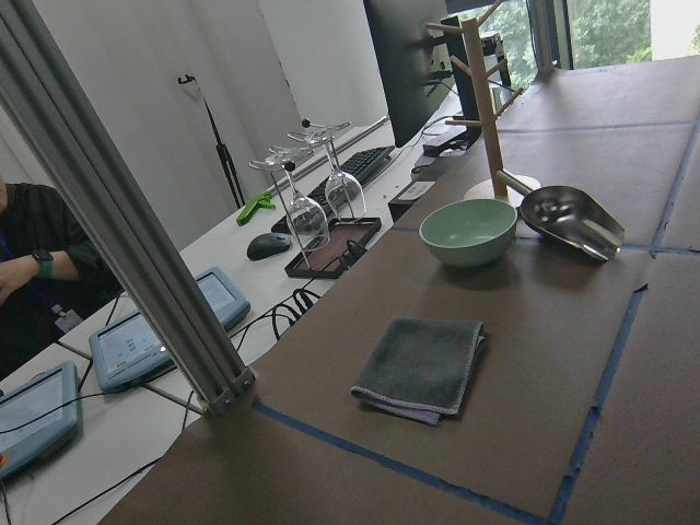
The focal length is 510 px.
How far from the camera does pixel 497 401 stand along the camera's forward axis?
0.507m

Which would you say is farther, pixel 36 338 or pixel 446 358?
pixel 36 338

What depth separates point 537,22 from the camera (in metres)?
1.276

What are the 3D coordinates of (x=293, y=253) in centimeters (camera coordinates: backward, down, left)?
(-114.4, -2.8, 12.8)

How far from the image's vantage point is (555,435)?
45.6cm

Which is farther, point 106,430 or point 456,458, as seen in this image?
point 106,430

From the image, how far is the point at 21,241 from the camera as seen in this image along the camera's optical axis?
1.379 metres

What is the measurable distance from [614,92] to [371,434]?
973 millimetres

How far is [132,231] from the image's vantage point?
1.654 ft

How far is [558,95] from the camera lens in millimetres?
1190

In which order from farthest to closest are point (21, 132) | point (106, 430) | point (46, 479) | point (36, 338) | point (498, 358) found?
1. point (36, 338)
2. point (106, 430)
3. point (46, 479)
4. point (498, 358)
5. point (21, 132)

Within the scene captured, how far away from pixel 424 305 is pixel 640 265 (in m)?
0.263

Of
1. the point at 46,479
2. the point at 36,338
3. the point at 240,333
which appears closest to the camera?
the point at 46,479

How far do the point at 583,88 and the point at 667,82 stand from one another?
0.176m

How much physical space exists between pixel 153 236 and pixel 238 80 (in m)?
2.208

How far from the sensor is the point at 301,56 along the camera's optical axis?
2.455 m

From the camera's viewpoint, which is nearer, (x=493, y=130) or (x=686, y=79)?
(x=493, y=130)

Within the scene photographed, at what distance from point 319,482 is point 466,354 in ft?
0.664

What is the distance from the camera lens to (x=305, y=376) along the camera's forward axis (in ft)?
2.051

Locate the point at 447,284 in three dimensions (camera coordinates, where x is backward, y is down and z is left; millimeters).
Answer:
(-694, 27, -133)

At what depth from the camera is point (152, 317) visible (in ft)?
1.736

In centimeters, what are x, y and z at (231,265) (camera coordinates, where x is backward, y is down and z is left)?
(-119.3, -0.1, 27.9)

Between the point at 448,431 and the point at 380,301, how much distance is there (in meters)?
0.249
